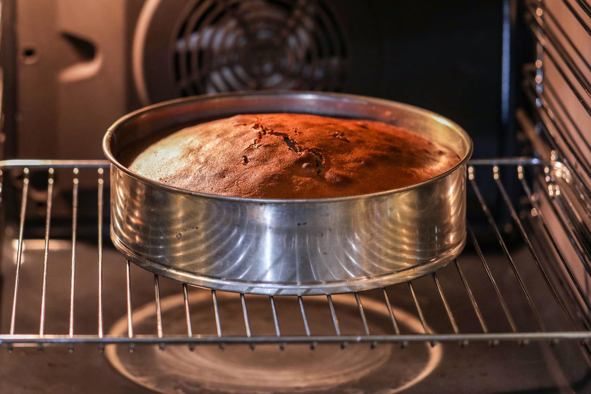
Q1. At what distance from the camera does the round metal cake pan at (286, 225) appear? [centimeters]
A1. 61.4 centimeters

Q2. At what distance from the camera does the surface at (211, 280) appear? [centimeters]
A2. 64.5 centimeters

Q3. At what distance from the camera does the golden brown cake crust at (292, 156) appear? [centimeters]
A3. 68.6 centimeters

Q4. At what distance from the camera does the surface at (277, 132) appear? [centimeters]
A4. 72.4 centimeters

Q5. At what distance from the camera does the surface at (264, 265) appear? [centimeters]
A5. 62.8 centimeters

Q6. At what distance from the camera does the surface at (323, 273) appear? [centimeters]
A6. 63.1 centimeters

